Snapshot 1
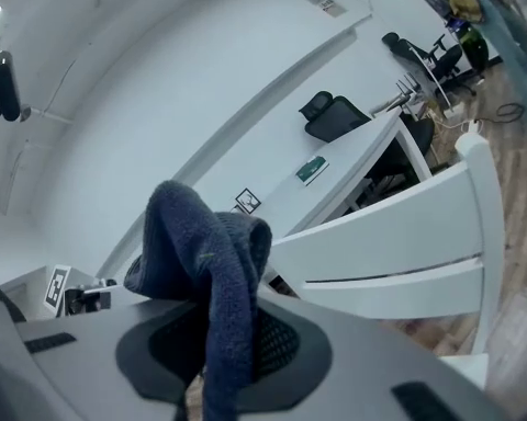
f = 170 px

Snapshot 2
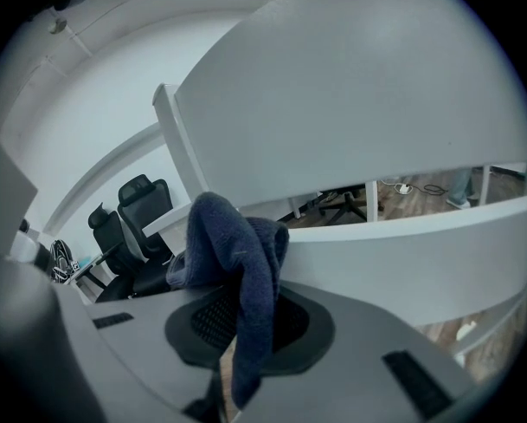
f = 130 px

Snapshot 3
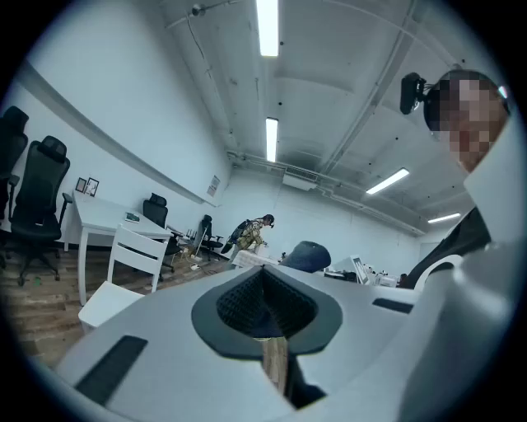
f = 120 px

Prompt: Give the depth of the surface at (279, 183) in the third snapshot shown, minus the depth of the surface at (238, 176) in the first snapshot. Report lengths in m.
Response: 2.43 m

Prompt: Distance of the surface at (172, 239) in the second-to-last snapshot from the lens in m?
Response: about 0.28 m

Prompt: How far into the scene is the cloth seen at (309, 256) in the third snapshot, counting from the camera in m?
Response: about 0.14 m

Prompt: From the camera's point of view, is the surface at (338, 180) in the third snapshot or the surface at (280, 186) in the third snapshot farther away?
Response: the surface at (280, 186) in the third snapshot

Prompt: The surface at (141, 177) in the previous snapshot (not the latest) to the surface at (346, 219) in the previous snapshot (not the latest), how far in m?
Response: about 1.90 m

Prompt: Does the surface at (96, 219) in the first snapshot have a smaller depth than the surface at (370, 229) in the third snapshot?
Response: yes

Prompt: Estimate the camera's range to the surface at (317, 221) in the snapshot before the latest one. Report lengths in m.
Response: about 1.34 m

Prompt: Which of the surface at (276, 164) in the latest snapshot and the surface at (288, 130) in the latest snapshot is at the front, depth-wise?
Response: the surface at (288, 130) in the latest snapshot

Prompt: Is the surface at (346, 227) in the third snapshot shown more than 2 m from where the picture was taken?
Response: yes

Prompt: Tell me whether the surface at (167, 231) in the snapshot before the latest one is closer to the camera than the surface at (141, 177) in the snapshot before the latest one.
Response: yes

